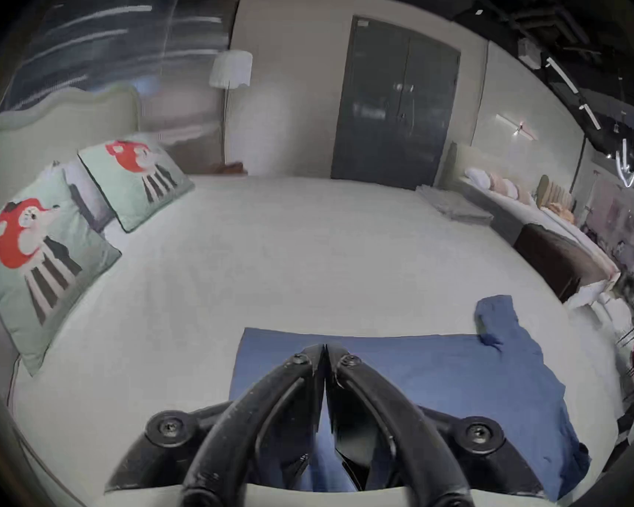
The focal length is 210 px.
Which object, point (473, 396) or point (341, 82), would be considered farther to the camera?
point (341, 82)

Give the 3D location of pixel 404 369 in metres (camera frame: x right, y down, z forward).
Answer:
(0.127, 0.173, 0.262)

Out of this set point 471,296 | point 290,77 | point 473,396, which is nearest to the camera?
point 473,396

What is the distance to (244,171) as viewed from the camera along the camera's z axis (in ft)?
4.88

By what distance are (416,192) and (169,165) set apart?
1.23 metres

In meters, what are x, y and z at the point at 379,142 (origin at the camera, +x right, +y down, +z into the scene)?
(0.738, -1.369, 2.265)

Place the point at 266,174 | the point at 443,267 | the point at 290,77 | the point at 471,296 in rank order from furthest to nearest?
the point at 266,174
the point at 290,77
the point at 443,267
the point at 471,296

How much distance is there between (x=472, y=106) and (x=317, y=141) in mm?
2195

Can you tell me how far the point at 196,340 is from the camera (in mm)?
277

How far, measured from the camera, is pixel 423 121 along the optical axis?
2.07 metres

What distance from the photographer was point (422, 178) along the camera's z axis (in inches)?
98.87

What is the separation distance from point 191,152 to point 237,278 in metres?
1.84

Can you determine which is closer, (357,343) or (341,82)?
(357,343)

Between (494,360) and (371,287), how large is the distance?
290 millimetres

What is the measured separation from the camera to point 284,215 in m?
0.65

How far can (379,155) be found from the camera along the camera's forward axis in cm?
236.4

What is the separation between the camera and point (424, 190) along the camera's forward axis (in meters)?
0.98

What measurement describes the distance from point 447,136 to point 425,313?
2.86 metres

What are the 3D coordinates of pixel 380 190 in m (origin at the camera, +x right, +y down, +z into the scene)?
(0.315, -0.317, 0.984)

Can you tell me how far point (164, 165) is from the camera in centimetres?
66.8

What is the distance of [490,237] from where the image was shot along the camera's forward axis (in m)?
0.70

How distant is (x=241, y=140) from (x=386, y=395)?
272.2 centimetres

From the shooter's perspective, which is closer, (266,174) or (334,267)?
(334,267)
